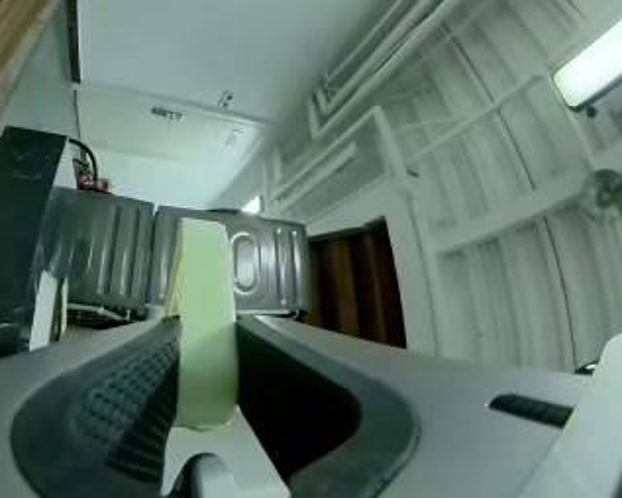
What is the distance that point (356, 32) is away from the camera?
215.1 cm

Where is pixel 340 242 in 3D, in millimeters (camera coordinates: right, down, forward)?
(243, -55, 2565)

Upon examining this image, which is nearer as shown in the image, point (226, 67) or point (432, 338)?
point (432, 338)

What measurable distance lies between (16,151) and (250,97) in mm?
2640

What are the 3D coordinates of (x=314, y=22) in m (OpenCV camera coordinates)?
(0.151, -1.761, 1.989)

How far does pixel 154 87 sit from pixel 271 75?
116.9cm

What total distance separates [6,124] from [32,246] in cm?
132.3

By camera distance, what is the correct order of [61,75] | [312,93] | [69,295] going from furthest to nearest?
1. [312,93]
2. [61,75]
3. [69,295]

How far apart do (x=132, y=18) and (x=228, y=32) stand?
797 millimetres

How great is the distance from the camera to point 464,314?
2062mm

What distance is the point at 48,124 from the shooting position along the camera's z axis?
5.107 ft

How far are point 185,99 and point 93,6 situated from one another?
4.221 feet

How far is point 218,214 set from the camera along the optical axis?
1508 mm

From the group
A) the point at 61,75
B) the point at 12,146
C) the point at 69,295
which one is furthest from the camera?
the point at 61,75

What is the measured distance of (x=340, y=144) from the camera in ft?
8.49

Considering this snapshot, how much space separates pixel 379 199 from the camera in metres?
2.31

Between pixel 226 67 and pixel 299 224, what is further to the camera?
pixel 226 67

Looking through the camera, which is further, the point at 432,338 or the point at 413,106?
the point at 413,106

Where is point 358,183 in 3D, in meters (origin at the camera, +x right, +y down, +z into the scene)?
(0.445, -0.586, 2.778)

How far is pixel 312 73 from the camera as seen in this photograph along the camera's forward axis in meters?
2.54

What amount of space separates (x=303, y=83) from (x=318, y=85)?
16.1cm

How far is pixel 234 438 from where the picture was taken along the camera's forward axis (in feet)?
6.43

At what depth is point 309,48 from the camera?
222.8 cm
